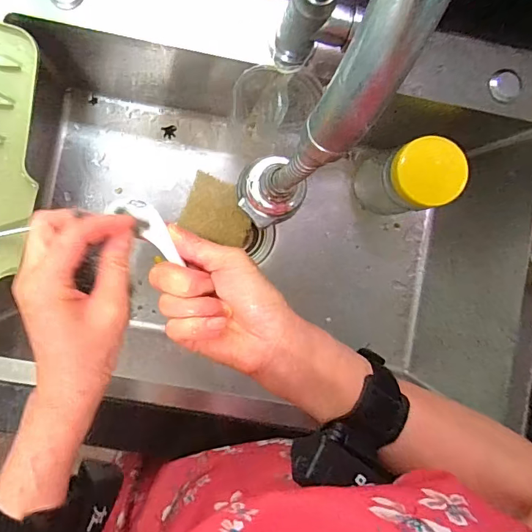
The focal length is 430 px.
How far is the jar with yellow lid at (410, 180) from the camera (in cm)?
57.0
